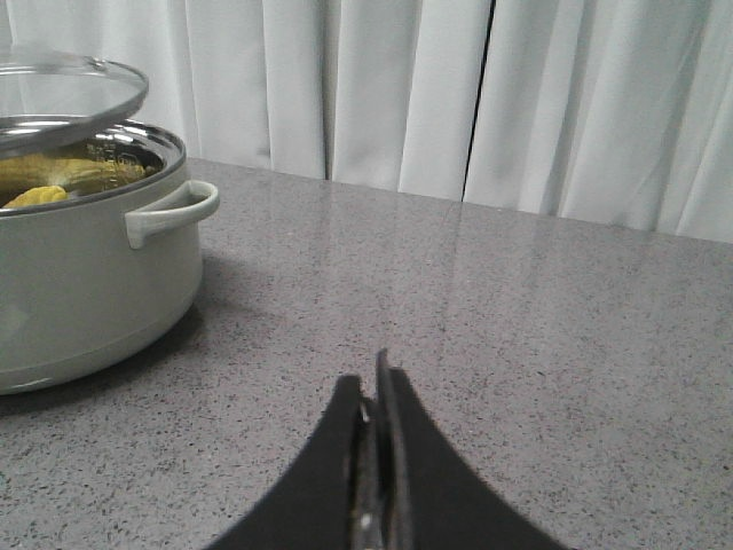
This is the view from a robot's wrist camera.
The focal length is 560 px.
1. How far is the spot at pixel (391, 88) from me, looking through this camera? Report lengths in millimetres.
749
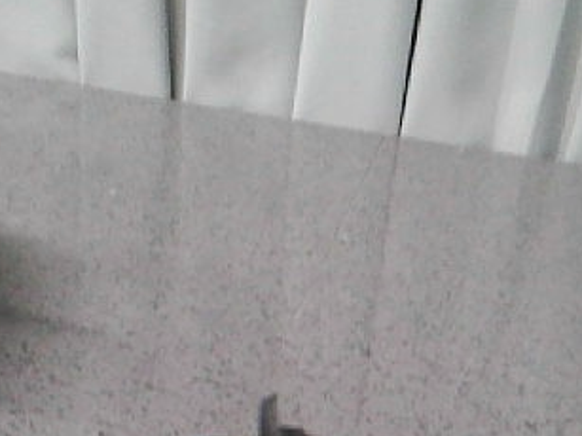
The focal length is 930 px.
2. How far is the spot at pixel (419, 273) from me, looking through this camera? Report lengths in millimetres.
560
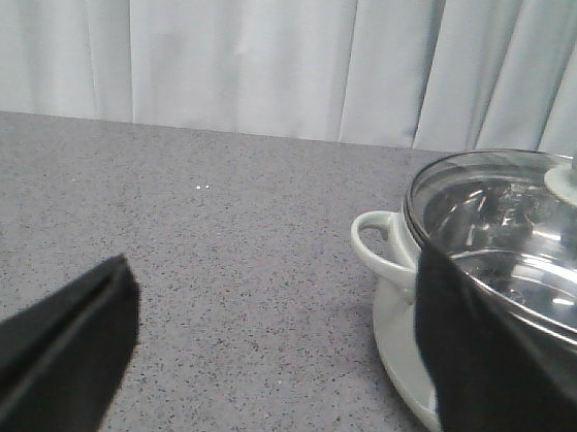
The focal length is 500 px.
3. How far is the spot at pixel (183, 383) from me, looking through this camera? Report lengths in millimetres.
384
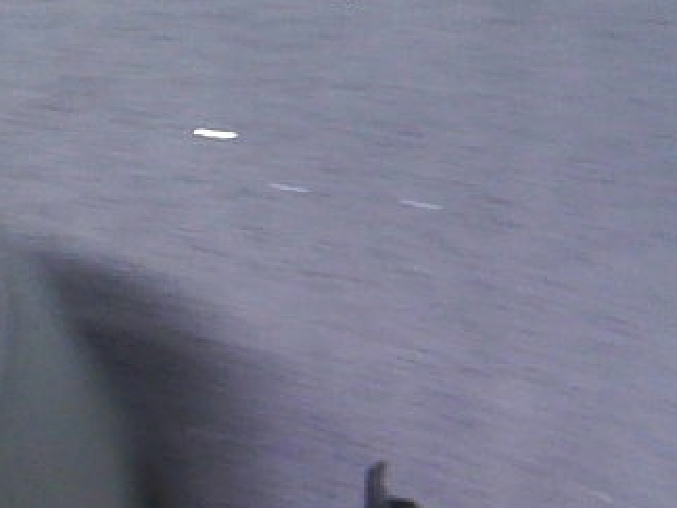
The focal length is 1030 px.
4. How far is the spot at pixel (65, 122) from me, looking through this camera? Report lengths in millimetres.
445
